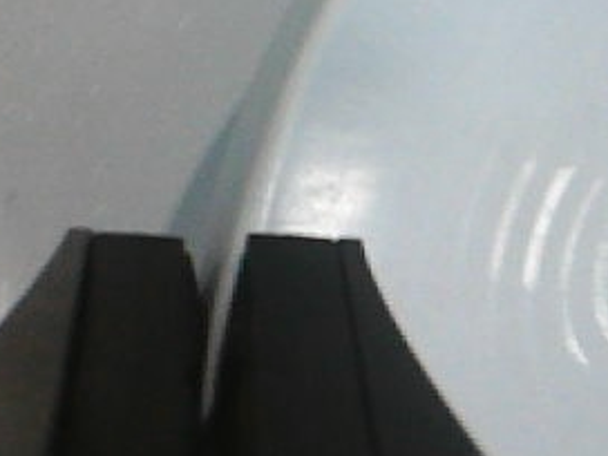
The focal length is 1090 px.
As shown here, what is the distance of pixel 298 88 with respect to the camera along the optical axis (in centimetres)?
15.0

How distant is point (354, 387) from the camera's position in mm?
93

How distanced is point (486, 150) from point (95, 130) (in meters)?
0.061

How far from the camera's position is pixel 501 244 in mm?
169

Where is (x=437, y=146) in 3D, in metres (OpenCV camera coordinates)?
(0.019, -0.012, 0.160)

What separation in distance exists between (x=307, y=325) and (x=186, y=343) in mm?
11

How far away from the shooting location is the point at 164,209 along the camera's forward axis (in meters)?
0.179

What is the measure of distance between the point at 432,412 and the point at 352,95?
70 millimetres

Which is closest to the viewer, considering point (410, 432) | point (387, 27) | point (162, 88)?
point (410, 432)

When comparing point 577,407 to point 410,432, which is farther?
point 577,407

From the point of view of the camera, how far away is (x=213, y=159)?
17.9 cm

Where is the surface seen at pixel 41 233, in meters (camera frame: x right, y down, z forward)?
(-0.042, 0.001, 0.174)

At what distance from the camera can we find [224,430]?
92 millimetres

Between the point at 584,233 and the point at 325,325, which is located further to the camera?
the point at 584,233

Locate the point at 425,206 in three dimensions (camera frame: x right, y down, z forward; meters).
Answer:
(0.018, -0.003, 0.162)

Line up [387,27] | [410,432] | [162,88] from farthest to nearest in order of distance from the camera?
[162,88] > [387,27] > [410,432]

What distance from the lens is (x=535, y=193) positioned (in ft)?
0.553

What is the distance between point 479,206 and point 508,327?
0.78 inches

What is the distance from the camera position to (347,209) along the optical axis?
157 mm

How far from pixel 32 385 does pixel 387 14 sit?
8.2cm

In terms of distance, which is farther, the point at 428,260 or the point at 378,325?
the point at 428,260

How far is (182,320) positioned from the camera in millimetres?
101
